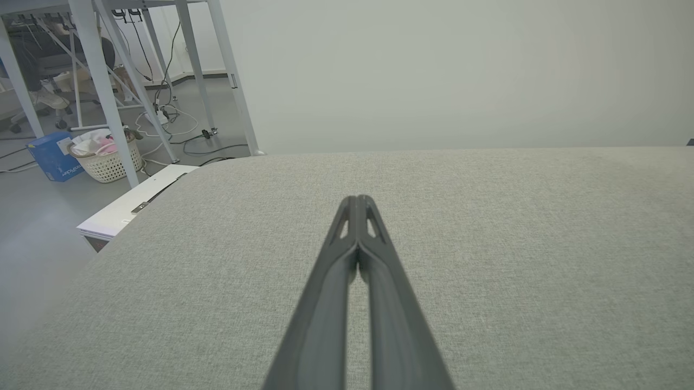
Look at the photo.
Question: Which is more close to camera, the spot at pixel x=180, y=137 or the spot at pixel x=101, y=368?
Answer: Looking at the spot at pixel x=180, y=137 and the spot at pixel x=101, y=368, the camera sits closer to the spot at pixel x=101, y=368.

Question: Which is more close to camera, the spot at pixel x=627, y=148 or the spot at pixel x=264, y=153?
Answer: Looking at the spot at pixel x=627, y=148 and the spot at pixel x=264, y=153, the camera sits closer to the spot at pixel x=627, y=148.

Question: Which is more close to camera, the spot at pixel x=544, y=225 or the spot at pixel x=82, y=170?
Answer: Looking at the spot at pixel x=544, y=225 and the spot at pixel x=82, y=170, the camera sits closer to the spot at pixel x=544, y=225.

Question: Compute the depth of the spot at pixel x=102, y=214 in camera coordinates.
Answer: The depth of the spot at pixel x=102, y=214 is 0.702 m.

Question: What's the as-the-crow-flies distance from the spot at pixel x=82, y=170 to the spot at pixel x=180, y=137?
Answer: From the spot at pixel x=82, y=170 to the spot at pixel x=180, y=137 it is 0.505 m.

Question: Could you tell me how far apart the spot at pixel x=102, y=214 and the spot at pixel x=101, y=368 really are?
Answer: The straight-line distance between the spot at pixel x=102, y=214 and the spot at pixel x=101, y=368 is 0.693 m.

